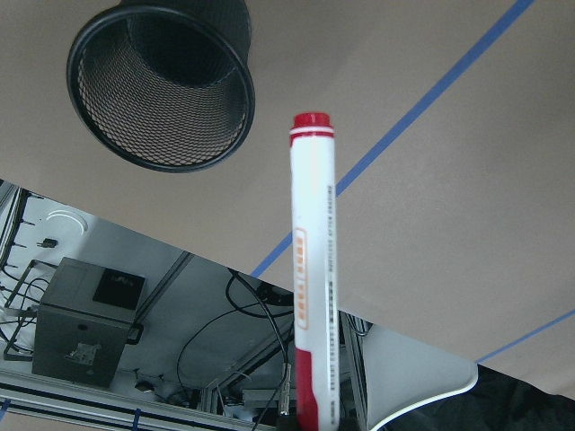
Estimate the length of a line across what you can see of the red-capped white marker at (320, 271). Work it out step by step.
Actual size ≈ 1.3 cm
Endpoints: (294, 272), (335, 271)
Size in pixels = √((335 − 294)² + (272 − 271)²) = 41 px
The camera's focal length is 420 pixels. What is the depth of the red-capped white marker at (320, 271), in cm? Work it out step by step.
Depth = focal length × actual size / size in pixels = 420 × 1.3 / 41 = 13.3 cm
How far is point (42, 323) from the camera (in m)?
1.413
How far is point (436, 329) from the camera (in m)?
0.571
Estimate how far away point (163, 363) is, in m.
2.154
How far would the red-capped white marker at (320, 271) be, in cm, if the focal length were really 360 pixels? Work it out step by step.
Depth = focal length × actual size / size in pixels = 360 × 1.3 / 41 = 11.4 cm
